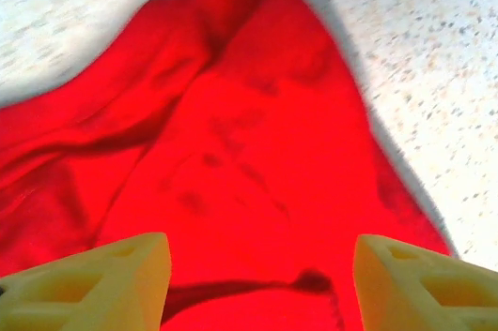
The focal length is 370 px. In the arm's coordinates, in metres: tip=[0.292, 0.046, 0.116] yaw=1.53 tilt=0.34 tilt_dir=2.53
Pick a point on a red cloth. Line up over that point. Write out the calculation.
Red cloth: pixel (213, 130)
Where the gripper would land: (227, 150)
Gap right in the picture ≈ -0.006 m
Gap up in the picture ≈ 0.011 m
Picture right, in the arm's axes = (cos(yaw), sin(yaw)) = (cos(1.53), sin(1.53)) = (0.041, 0.999)
Picture up, in the arm's axes = (-sin(yaw), cos(yaw)) = (-0.999, 0.041)
Move = gap right × picture right + gap up × picture up = -0.006 × (0.041, 0.999) + 0.011 × (-0.999, 0.041) = (-0.011, -0.006) m
New position = tip + move = (0.292, 0.046) + (-0.011, -0.006) = (0.281, 0.040) m
Distance to move = √((-0.011)² + (-0.006)²) = 0.013 m
Lined up to begin with (within 0.02 m)? 0.013 < 0.02, so yes
